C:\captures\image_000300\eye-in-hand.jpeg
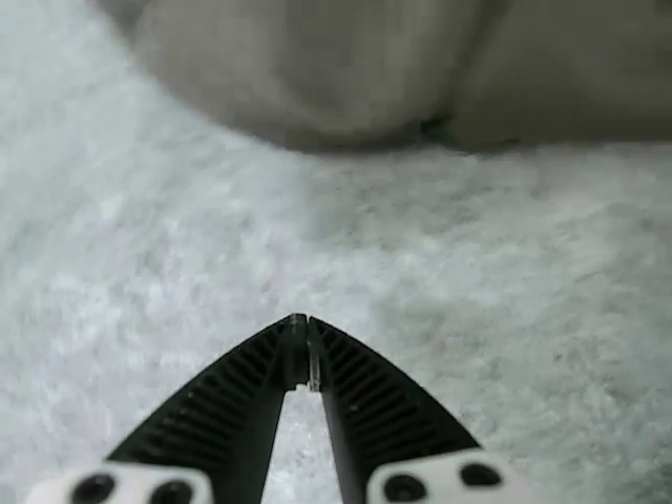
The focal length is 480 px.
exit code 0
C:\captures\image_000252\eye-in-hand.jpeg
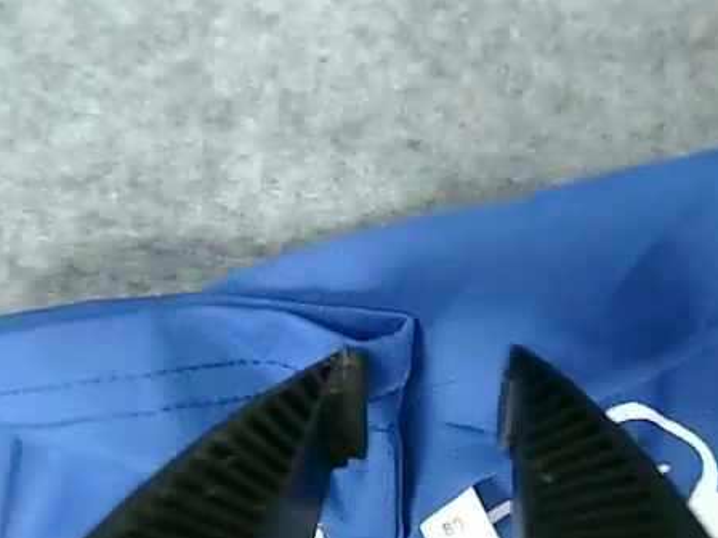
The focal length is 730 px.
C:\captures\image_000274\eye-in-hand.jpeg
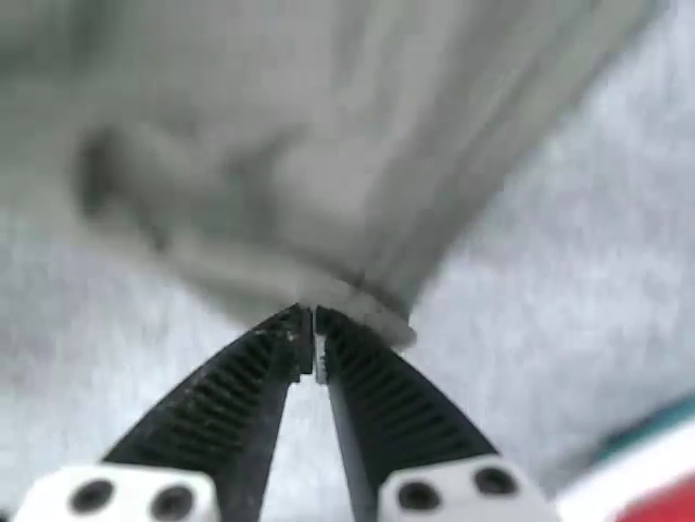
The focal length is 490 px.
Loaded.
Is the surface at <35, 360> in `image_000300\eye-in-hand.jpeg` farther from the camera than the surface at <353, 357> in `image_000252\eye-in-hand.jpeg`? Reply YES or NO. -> YES.
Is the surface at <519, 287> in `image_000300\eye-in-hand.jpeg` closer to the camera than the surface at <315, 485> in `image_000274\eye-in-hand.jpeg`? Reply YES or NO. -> YES.
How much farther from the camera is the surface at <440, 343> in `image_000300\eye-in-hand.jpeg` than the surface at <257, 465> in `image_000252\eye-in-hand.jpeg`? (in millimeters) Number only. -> 55
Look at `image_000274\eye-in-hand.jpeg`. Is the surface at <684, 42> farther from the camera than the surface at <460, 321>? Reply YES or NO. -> NO.
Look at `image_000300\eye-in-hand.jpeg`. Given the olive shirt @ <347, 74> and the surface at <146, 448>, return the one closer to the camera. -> surface at <146, 448>
